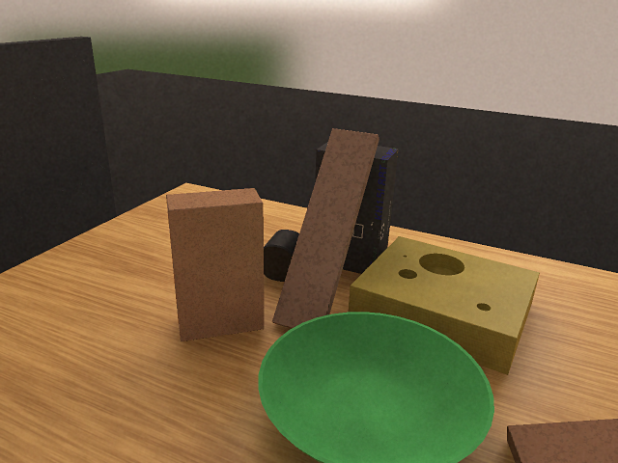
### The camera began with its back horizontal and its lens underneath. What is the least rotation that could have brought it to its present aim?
64°

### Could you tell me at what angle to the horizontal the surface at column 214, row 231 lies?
90°

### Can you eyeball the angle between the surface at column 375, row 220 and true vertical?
0°

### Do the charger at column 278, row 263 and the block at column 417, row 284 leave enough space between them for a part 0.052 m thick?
Yes

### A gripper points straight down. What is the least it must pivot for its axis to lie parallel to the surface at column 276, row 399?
43°

